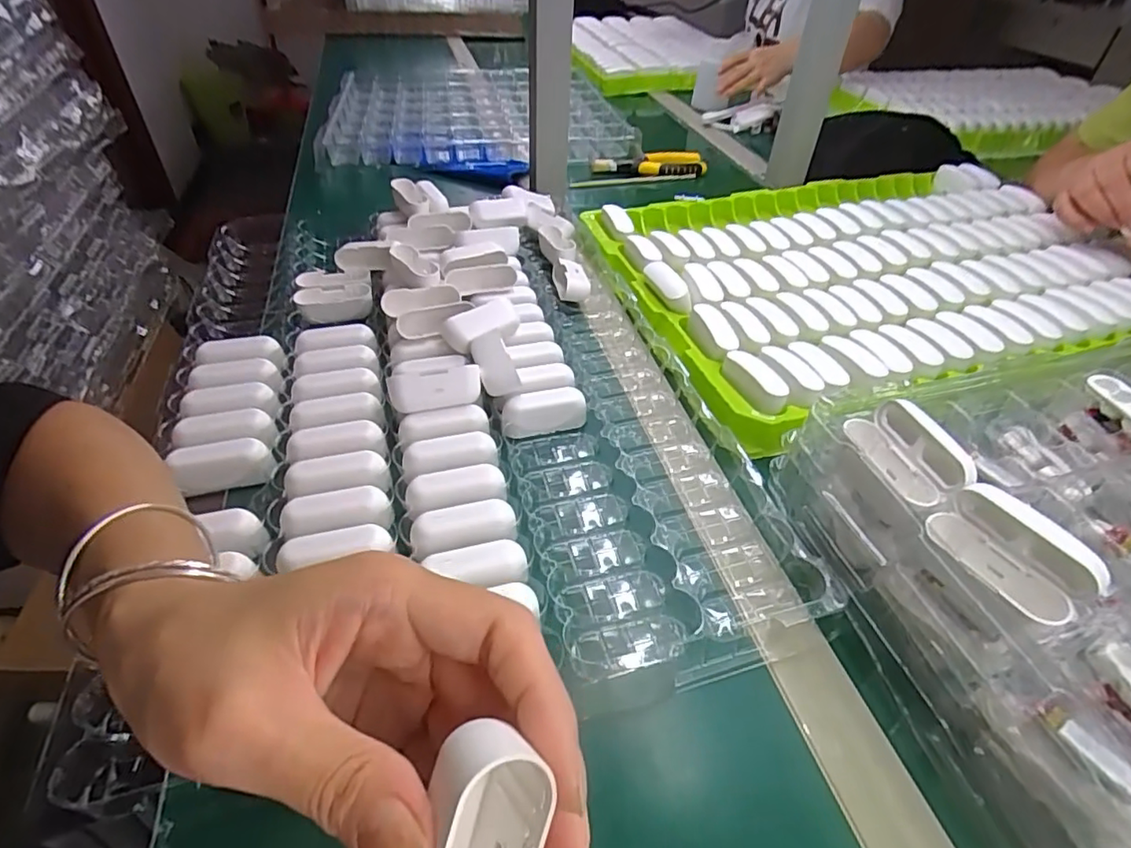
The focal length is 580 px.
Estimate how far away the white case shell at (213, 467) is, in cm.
38.6
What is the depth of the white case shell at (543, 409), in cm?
43.5
